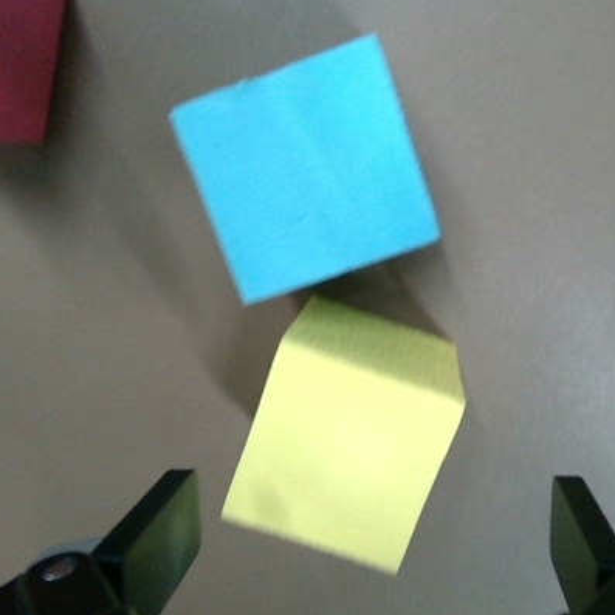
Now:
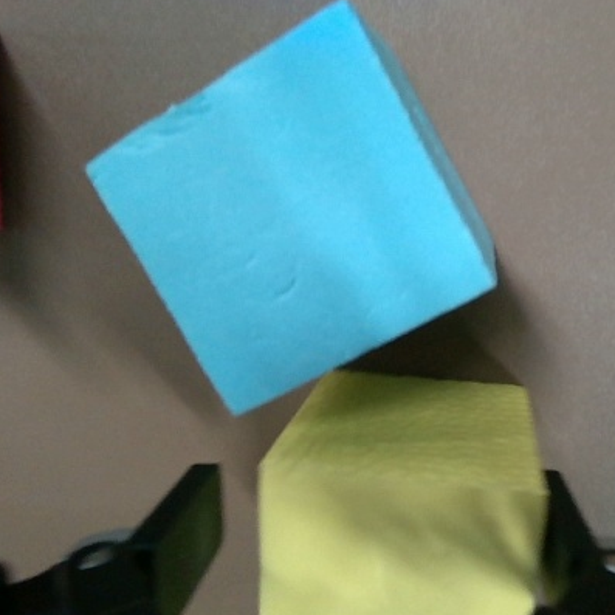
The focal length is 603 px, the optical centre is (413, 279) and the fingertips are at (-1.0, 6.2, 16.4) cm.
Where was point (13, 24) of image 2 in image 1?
out of view
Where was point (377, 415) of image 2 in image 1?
[354, 330]
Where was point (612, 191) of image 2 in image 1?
[526, 194]
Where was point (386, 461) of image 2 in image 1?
[364, 359]
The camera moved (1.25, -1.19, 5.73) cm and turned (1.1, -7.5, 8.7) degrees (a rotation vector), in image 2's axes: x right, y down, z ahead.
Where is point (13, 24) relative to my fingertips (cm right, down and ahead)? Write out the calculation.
Same point in image 1: out of view, so can't triangulate
Estimated depth ~ 17.2 cm
Right of the camera ~ -11.6 cm
Down from the camera ~ -7.4 cm
Offset = (right, down, depth) - fingertips = (-11.6, -7.4, 17.2) - (-1.0, 6.2, 16.4) = (-10.6, -13.6, 0.8) cm
Between the fingers? no
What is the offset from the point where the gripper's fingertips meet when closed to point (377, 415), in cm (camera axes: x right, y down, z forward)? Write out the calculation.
Same point in image 1: (354, 330)
Lens distortion: small
Corrected for the turn = (354, 330) rotated by (-1.1, 7.5, -8.7) degrees = (442, 344)
Shift in y = 344 - 415 = -71 px
Pixels from centre = 344 - 279 = 65 px
Depth = (focal length * move down - pixels from centre * move ahead) / shift = (603 * (-1.19) - 65 * 5.73) / (-71) = (-717.57 - 372.45) / (-71) = -1090.02 / (-71) = 15.4 cm
Right of the camera = (x - centre x) * depth / focal length = (377 - 413) * 15.4 / 603 = -0.9 cm
Down from the camera = (y - centre y) * depth / focal length = (415 - 279) * 15.4 / 603 = 3.5 cm
Offset = (right, down, depth) - fingertips = (-0.9, 3.5, 15.4) - (-1.0, 6.2, 16.4) = (0.1, -2.7, -1.0) cm
Between the fingers? no
